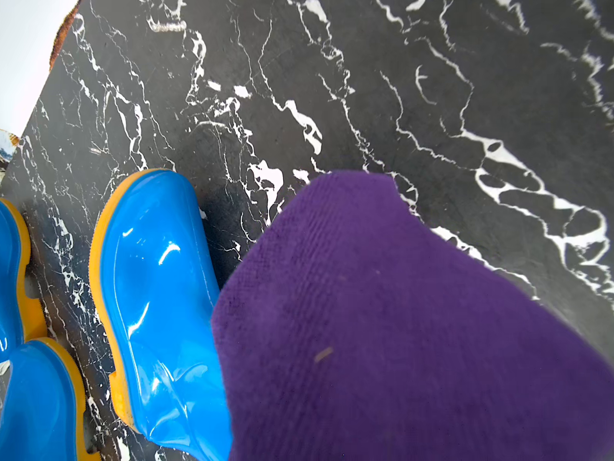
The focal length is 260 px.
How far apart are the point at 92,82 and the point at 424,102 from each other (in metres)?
0.41

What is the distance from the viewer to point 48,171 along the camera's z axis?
0.41m

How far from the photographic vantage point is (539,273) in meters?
0.15

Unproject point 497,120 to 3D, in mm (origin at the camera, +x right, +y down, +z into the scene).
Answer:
(119, -64, 160)

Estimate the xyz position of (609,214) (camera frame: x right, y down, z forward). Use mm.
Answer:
(167, -8, 140)

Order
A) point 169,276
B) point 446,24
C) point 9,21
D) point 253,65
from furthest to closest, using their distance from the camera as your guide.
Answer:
point 9,21 → point 253,65 → point 169,276 → point 446,24

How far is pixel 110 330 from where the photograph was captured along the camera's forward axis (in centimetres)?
22.3

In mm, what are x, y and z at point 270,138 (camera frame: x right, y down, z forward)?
(-32, -77, 231)

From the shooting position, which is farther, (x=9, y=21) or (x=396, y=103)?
(x=9, y=21)

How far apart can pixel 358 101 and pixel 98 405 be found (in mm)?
506

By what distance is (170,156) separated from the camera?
0.948ft

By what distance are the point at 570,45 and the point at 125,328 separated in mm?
354

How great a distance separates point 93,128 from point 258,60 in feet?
0.88

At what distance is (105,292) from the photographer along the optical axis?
21.5 cm

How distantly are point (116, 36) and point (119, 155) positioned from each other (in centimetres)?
13.4

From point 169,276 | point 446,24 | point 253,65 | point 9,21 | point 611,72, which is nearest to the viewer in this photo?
point 611,72

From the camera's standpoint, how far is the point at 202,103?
0.871 feet

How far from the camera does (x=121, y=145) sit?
0.33 metres

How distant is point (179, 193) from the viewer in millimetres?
216

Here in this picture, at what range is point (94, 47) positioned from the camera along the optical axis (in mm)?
340

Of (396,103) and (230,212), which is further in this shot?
(230,212)

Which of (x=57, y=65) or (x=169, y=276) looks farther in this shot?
(x=57, y=65)

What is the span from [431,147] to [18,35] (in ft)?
1.78
